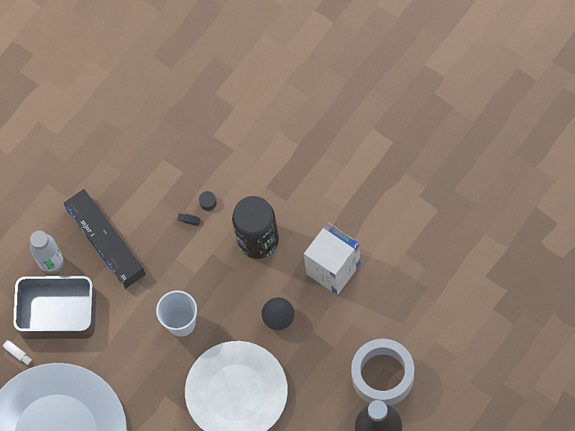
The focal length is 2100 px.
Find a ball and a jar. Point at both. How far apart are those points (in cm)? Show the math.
Ball: pixel (277, 313), depth ≈ 358.4 cm
Jar: pixel (255, 227), depth ≈ 354.7 cm
Gap across the image ≈ 15.2 cm
Depth gap = 358.4 - 354.7 = 3.7 cm
Straight-line distance = √(gap across the image² + depth gap²) = √(15.2² + 3.7²) = 15.6 cm
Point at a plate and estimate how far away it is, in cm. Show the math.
Location: (236, 388)
Opposite edges: (185, 386), (287, 386)
Size in the image = 287 - 185 = 102 px
True size ≈ 17.4 cm
Distance = focal length × true size / size in the image = 2100 × 17.4 / 102 = 358.2 cm
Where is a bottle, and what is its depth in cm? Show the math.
Location: (46, 252)
Opposite edges: (34, 257), (57, 246)
Size in the image = √((57 - 34)² + (257 - 246)²) = 25 px
True size ≈ 4.3 cm
Distance = focal length × true size / size in the image = 2100 × 4.3 / 25 = 361.2 cm
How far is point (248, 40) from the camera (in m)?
3.811
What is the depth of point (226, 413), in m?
3.586
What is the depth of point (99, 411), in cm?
359.3
